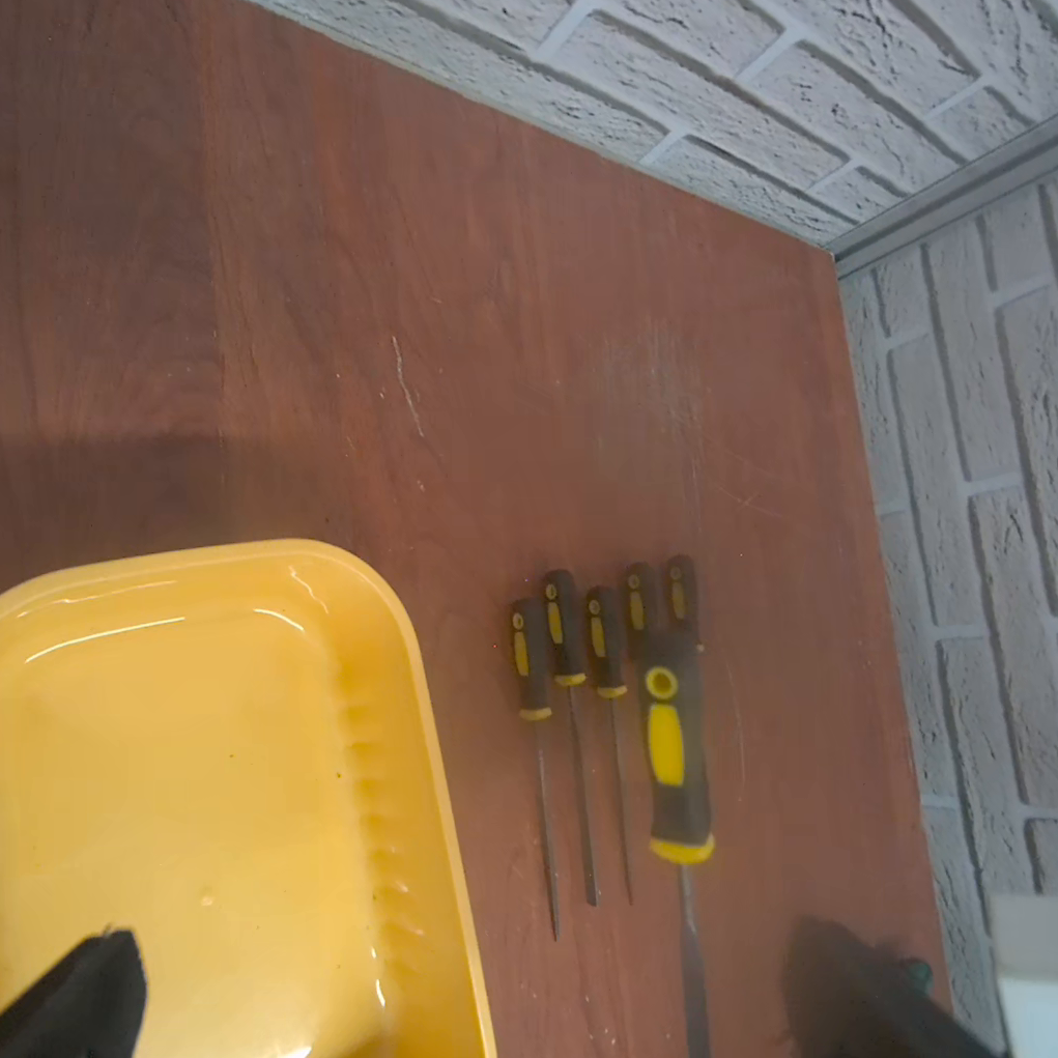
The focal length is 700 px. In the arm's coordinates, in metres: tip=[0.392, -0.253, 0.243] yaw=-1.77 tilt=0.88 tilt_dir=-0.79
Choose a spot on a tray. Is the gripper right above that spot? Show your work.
Tray: at (177, 762)
Going straight down, the gripper lands at: (154, 804)
Error right in the image ≈ 0.007 m
Error up in the image ≈ 0.015 m
Image right, in the arm's axes = (cos(yaw), sin(yaw)) = (cos(-1.77), sin(-1.77)) = (-0.198, -0.980)
Image up, in the arm's axes = (-sin(yaw), cos(yaw)) = (0.980, -0.198)
Move = error right × image right + error up × image up = 0.007 × (-0.198, -0.980) + 0.015 × (0.980, -0.198) = (0.013, -0.010) m
Target = tip + move = (0.392, -0.253) + (0.013, -0.010) = (0.405, -0.263) m
Distance to move = √(0.013² + (-0.010)²) = 0.016 m
Lined up (within 0.02 m)? 0.016 < 0.02, so yes
